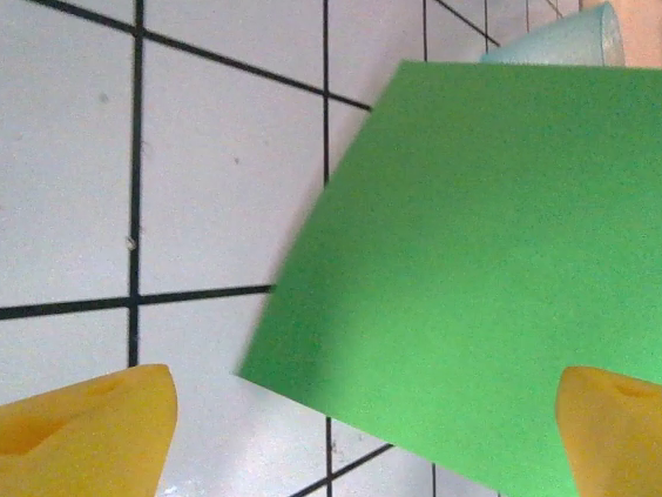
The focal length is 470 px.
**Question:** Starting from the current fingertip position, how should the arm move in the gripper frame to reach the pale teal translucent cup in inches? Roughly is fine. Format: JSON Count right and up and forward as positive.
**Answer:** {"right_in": 6, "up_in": 2, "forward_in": 11}

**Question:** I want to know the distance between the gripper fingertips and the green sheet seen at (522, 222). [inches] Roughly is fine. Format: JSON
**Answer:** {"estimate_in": 5}

